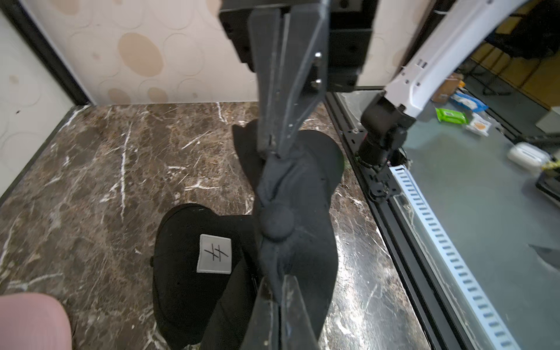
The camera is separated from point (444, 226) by 39.2 cm.
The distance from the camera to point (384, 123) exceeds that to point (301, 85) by 25.7 cm.
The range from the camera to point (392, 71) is 66.7 cm.
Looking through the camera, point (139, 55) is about 53.5 cm away.
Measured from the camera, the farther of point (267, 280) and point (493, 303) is point (493, 303).
